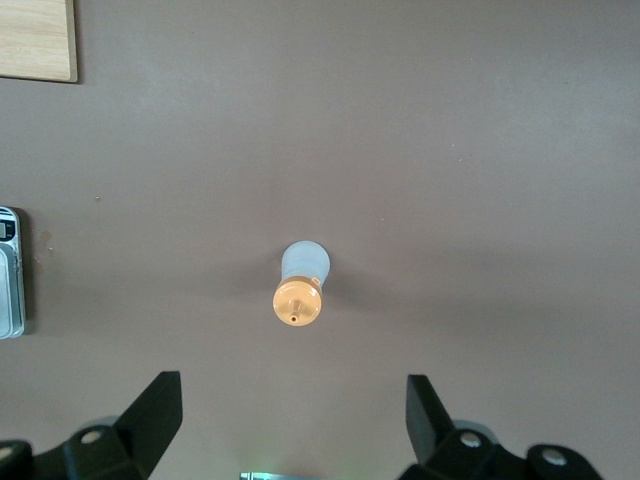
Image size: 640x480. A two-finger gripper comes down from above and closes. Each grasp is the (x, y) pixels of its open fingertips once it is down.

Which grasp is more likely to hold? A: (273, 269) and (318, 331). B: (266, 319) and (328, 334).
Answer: A

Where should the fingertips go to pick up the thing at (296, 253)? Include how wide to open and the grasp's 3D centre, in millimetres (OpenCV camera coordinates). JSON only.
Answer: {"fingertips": [[266, 289], [331, 302]], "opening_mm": 73, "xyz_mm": [-26, 60, 429]}

